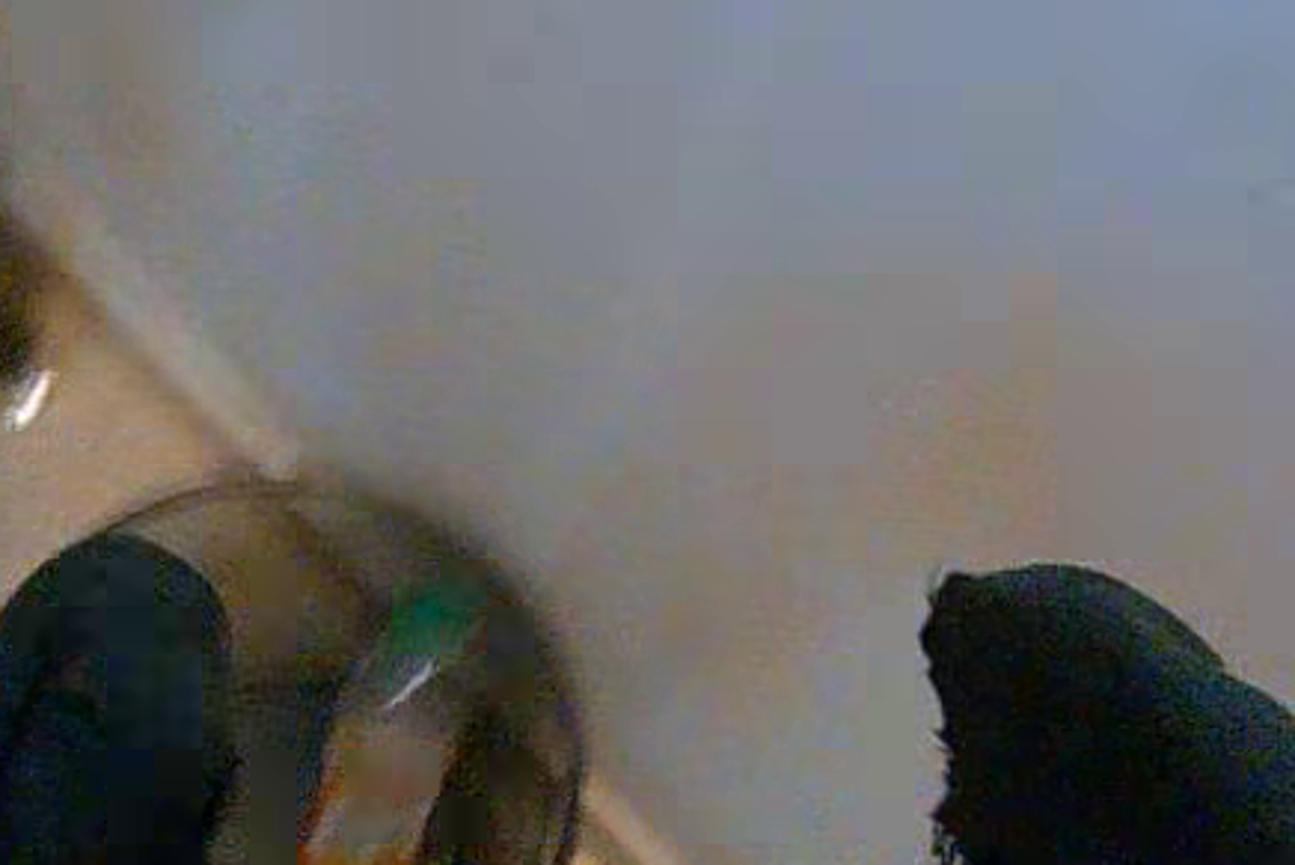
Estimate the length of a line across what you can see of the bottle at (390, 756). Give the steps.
True size ~ 6.2 cm
Edges: (328, 739), (448, 772)
Apparent size = sqrt((448 - 328)**2 + (772 - 739)**2) = 124 px
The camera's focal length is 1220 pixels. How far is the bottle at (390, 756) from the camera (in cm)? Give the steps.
Distance from the camera = focal length * true size / apparent size = 1220 * 6.2 / 124 = 61.0 cm
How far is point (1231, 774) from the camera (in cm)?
7.2
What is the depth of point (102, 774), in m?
0.074
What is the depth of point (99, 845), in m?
0.071
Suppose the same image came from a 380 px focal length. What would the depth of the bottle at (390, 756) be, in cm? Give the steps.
Distance from the camera = focal length * true size / apparent size = 380 * 6.2 / 124 = 19.0 cm
